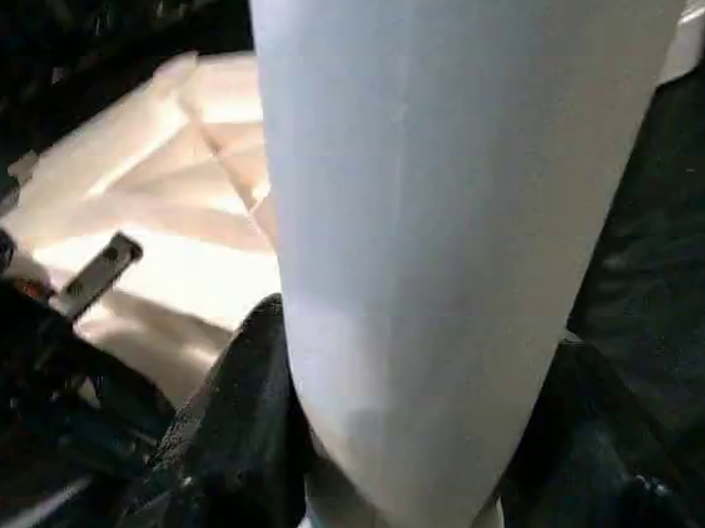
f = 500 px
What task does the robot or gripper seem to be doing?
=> It seems to be gripping or handling a smooth, pale, rounded object, though the wider task isn't clear.
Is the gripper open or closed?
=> Partly open, with something between its fingers
Out of the spot @ (463, 225) and the surface at (577, 408), which one is the farther away? Reply in plain English.
=> The surface at (577, 408) is farther.
how far between the surface at (461, 511) and the spot @ (463, 225)
Answer in centimetres. Round it. Reply in plain English.
=> Close to 5 centimeters.
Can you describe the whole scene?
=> A large, smooth, white object that narrows towards the bottom fills the middle of the view, with dark gripper fingers on either side of its lower end. Behind it on the left is a brightly lit, cream-coloured surface with creases or ridges, and a small grey piece with holes sits near the left edge. The rest of the background is mostly dark and blurry.
